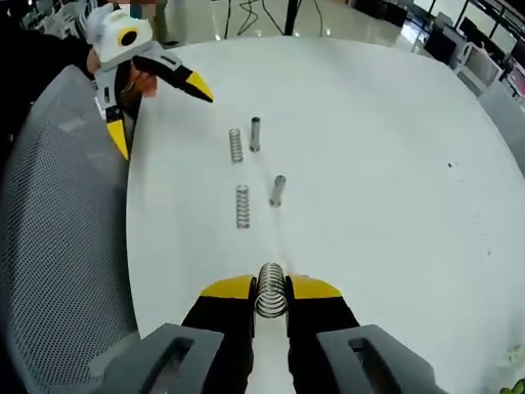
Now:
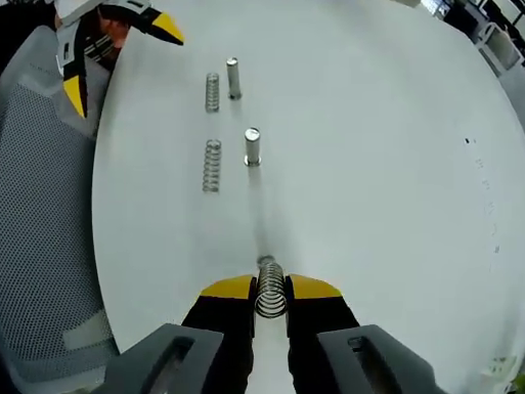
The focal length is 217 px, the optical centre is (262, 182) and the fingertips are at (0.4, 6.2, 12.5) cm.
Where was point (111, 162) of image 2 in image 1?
[145, 203]
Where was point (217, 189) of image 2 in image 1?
[248, 226]
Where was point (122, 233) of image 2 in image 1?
[161, 266]
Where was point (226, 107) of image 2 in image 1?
[248, 158]
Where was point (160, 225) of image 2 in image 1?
[198, 258]
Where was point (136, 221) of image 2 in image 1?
[175, 255]
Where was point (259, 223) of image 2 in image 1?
[284, 253]
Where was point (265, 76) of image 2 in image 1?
[278, 129]
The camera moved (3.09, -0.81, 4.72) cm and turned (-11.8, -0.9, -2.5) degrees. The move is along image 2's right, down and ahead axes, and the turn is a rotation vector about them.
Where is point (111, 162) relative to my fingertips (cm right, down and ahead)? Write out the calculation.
In image 1: (145, 203)
Lens distortion: too large to triangulate
Depth by eye ~ 21.6 cm
Right of the camera ~ -18.4 cm
Down from the camera ~ -2.5 cm
From the fingertips = (right, down, depth) - fingertips = (-18.4, -2.5, 21.6) - (0.4, 6.2, 12.5) = (-18.8, -8.7, 9.1) cm
Is that point where the fingertips would close? no
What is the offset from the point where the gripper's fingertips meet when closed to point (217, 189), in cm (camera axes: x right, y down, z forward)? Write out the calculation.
In image 1: (248, 226)
Lens distortion: small
Corrected for the turn = (248, 226) rotated by (11.8, 0.9, 2.5) degrees = (251, 180)
Disparity in x = 251 - 217 = 34 px
Pixels from centre = 251 - 262 = -11 px
Depth = (focal length * move right - pixels from centre * move ahead) / disparity = (217 * 3.09 - (-11) * 4.72) / 34 = (670.53 - (-51.92)) / 34 = 722.45 / 34 = 21.2 cm
Right of the camera = (x - centre x) * depth / focal length = (217 - 262) * 21.2 / 217 = -4.4 cm
Down from the camera = (y - centre y) * depth / focal length = (189 - 182) * 21.2 / 217 = 0.7 cm
From the fingertips = (right, down, depth) - fingertips = (-4.4, 0.7, 21.2) - (0.4, 6.2, 12.5) = (-4.8, -5.5, 8.7) cm
Is that point where the fingertips would close? no
